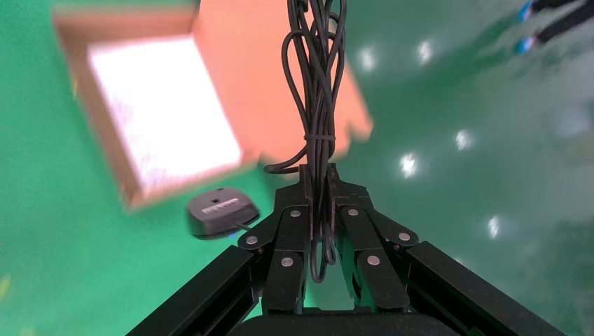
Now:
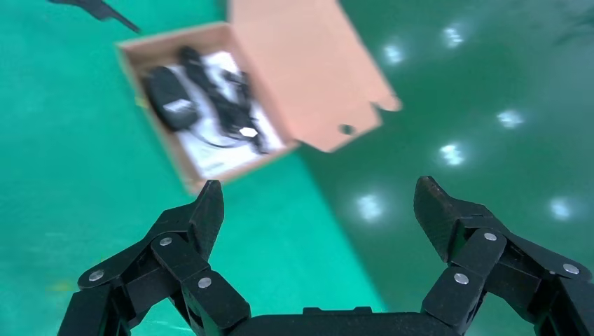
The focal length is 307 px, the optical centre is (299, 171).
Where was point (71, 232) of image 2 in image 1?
out of view
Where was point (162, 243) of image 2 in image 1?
on the gripper
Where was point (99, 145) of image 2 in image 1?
[11, 139]
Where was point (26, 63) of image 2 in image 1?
out of view
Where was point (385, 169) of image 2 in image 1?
hidden
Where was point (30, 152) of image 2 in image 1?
out of view
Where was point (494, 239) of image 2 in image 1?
on the gripper
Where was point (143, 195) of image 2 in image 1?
[66, 206]
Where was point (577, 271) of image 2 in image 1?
on the gripper
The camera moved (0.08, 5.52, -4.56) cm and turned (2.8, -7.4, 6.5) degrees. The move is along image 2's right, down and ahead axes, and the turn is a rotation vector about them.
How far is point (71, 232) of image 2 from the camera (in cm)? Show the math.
In image 1: out of view, so can't triangulate
Depth ≈ 39.5 cm
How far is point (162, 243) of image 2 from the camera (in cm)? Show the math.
In image 1: it moves with the camera, so can't triangulate
Depth ≈ 9.8 cm
